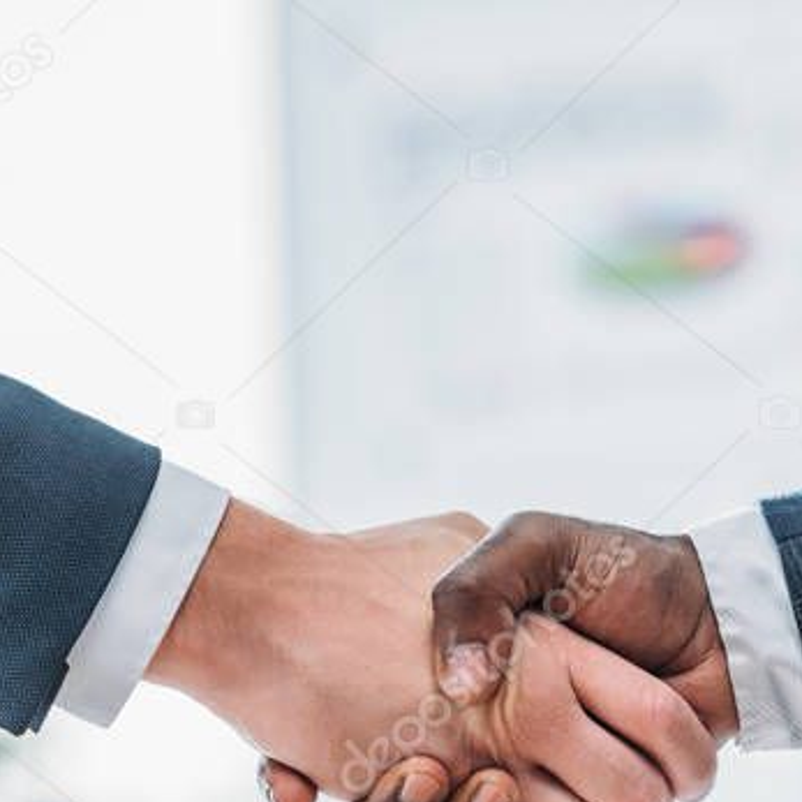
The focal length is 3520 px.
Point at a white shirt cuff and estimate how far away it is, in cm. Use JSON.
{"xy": [142, 595], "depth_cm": 106.6}
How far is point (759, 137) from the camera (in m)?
2.315
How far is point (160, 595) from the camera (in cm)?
107.2
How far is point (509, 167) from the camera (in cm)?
237.1
